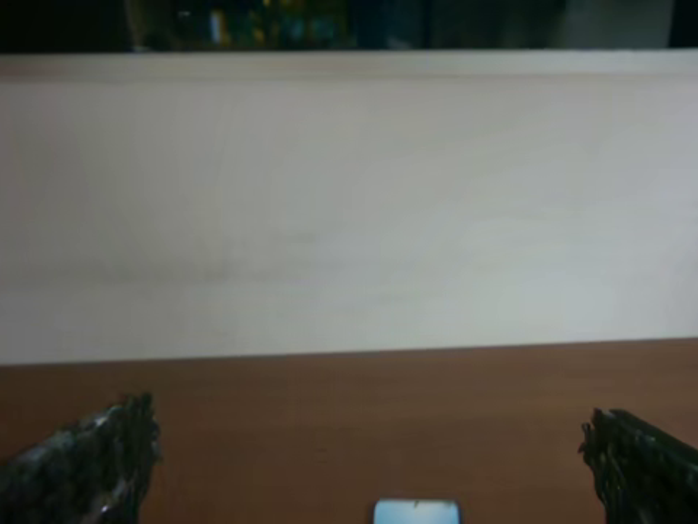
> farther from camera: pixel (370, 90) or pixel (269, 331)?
pixel (269, 331)
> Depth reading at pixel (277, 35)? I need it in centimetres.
about 58.3 cm
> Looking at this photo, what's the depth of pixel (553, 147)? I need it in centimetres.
about 56.5 cm
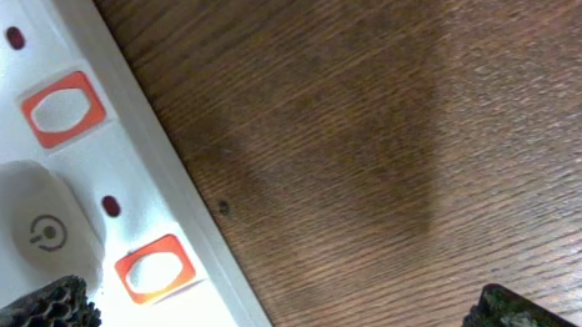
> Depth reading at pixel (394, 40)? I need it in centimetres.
about 11.1 cm
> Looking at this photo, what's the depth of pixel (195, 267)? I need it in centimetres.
about 12.3 cm
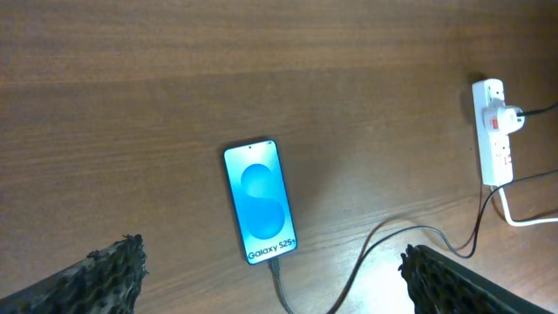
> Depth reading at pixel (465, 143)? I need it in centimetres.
about 54.6 cm
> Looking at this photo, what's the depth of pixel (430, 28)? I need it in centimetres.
about 52.2 cm
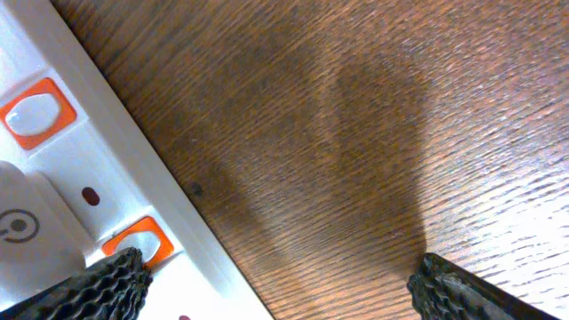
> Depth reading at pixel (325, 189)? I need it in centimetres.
about 10.1 cm
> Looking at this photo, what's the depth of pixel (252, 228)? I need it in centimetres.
about 11.2 cm
